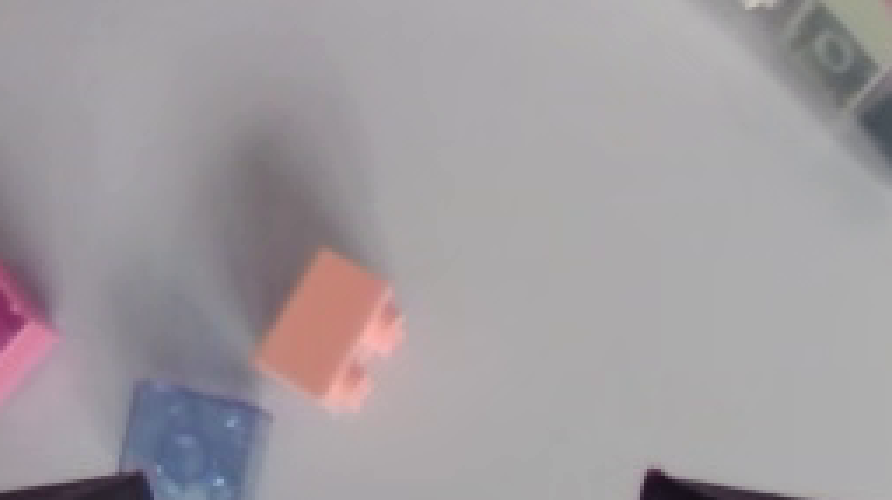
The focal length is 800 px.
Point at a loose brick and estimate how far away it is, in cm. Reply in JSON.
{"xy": [334, 326], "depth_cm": 17.8}
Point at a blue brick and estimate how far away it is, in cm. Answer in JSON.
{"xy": [194, 456], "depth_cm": 18.1}
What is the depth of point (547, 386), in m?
0.204
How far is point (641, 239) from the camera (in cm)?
21.3
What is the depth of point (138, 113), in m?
0.228
